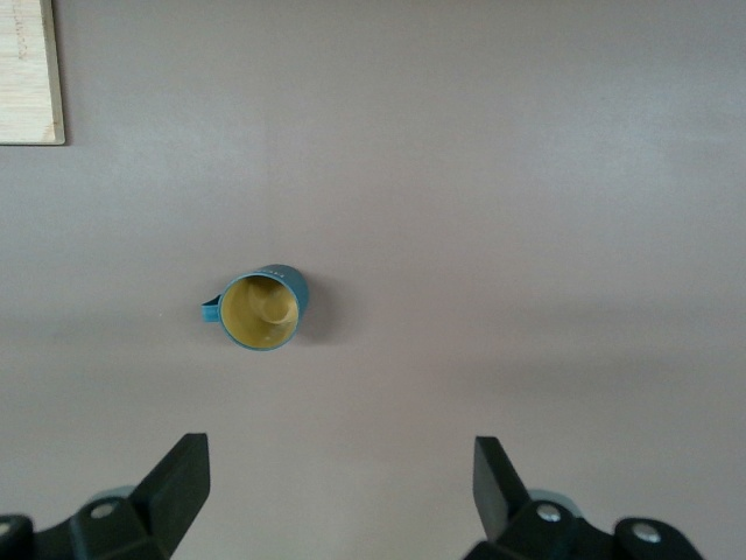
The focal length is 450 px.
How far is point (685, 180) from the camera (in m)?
0.518
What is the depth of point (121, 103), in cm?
51.7
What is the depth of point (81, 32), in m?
0.505
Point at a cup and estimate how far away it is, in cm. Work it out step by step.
Location: (260, 308)
Edge pixels: (229, 335), (303, 276)
Size in the image = sqrt((303 - 229)^2 + (335 - 276)^2) = 95 px
Real size ≈ 10.8 cm
Distance from the camera = focal length * real size / size in the image = 450 * 10.8 / 95 = 51.2 cm
